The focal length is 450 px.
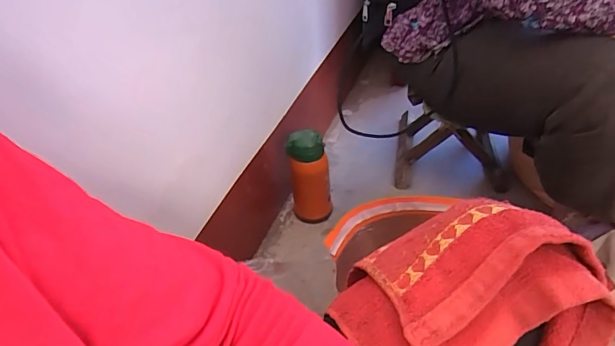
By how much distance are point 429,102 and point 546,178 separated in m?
0.220

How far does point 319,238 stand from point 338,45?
474 mm

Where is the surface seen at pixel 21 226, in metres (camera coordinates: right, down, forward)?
(-0.120, 0.022, 0.189)

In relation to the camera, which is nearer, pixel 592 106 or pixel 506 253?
pixel 506 253

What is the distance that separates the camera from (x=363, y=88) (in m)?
1.342

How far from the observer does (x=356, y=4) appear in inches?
42.75

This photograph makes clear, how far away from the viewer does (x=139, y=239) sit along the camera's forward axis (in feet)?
0.851

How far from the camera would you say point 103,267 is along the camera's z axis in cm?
21.7

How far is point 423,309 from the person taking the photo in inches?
12.41

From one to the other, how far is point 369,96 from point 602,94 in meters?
0.846

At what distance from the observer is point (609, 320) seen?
12.14 inches

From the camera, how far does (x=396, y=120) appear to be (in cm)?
120.0

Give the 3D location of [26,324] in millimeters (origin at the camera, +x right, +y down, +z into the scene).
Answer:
(-113, 61, 181)

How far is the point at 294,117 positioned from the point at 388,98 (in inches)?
10.71

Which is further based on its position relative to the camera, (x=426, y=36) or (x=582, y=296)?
(x=426, y=36)

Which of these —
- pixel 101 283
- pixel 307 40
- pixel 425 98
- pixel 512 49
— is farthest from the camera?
pixel 307 40

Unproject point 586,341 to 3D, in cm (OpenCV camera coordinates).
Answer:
(19.7, 11.9, 31.9)

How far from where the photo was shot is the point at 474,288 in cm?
31.0

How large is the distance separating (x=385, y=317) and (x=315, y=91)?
2.904 feet

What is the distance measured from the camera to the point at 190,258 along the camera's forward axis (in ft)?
0.936

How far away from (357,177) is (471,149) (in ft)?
0.867

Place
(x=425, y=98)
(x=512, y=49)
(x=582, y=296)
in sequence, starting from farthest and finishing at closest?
(x=425, y=98) → (x=512, y=49) → (x=582, y=296)

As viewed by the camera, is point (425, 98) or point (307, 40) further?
point (307, 40)
